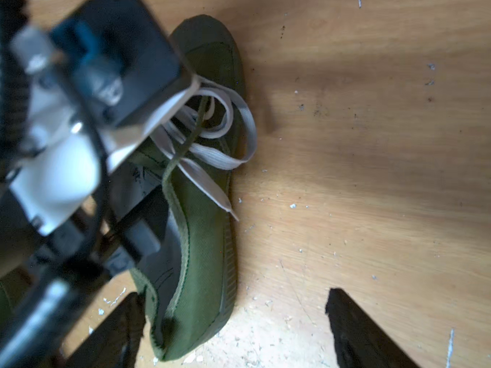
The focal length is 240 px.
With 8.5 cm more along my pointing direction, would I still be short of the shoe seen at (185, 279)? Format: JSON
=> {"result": false}
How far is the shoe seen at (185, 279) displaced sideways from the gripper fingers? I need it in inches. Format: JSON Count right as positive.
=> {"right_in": -1.2}
